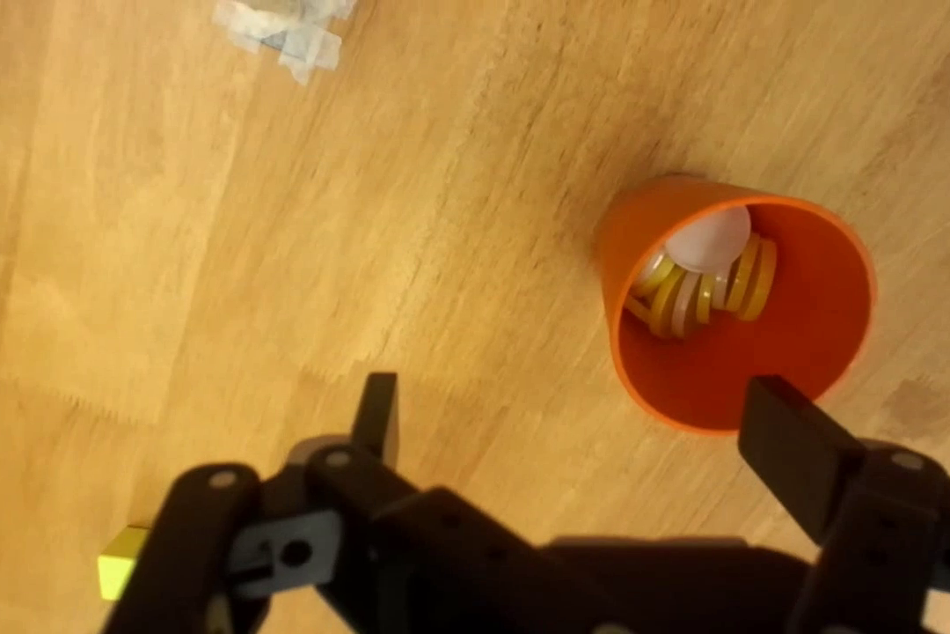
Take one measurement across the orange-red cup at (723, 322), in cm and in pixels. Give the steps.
Physical size ≈ 7.6 cm
Edges: (700, 432), (752, 190)
Size in the image = √((752 − 700)² + (432 − 190)²) = 248 px
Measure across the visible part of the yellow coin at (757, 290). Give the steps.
Physical size ≈ 2.8 cm
Edges: (748, 320), (773, 242)
Size in the image = √((773 − 748)² + (320 − 242)²) = 82 px
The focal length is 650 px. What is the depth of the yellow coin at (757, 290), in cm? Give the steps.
Depth = focal length × physical size ÷ size in the image = 650 × 2.8 ÷ 82 = 22.2 cm
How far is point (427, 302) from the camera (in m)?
0.284
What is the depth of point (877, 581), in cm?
7.9
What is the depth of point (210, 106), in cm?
25.3
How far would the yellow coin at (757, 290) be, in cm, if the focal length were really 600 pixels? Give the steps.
Depth = focal length × physical size ÷ size in the image = 600 × 2.8 ÷ 82 = 20.5 cm
